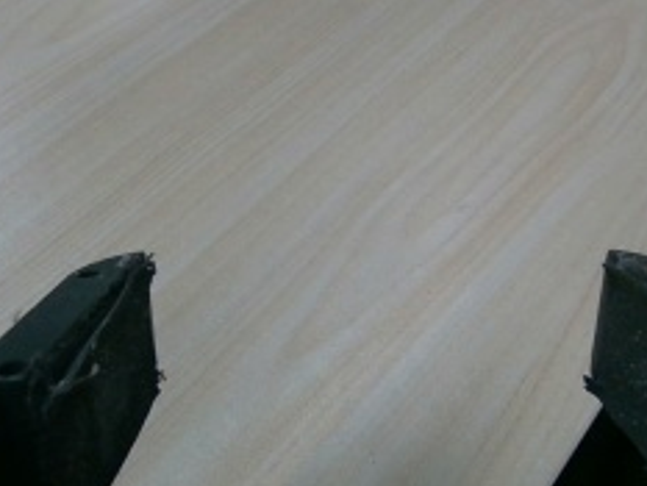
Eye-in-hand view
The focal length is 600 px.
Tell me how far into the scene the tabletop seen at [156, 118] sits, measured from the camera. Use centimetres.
21.3 centimetres, roughly.
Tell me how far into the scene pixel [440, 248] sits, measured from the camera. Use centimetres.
16.7 centimetres, roughly.
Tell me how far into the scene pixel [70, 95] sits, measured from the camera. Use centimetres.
22.6 centimetres, roughly.
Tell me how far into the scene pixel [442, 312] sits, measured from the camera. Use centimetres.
15.5 centimetres, roughly.
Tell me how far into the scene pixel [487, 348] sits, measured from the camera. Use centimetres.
14.8 centimetres, roughly.
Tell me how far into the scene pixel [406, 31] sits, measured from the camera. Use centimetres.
22.7 centimetres, roughly.
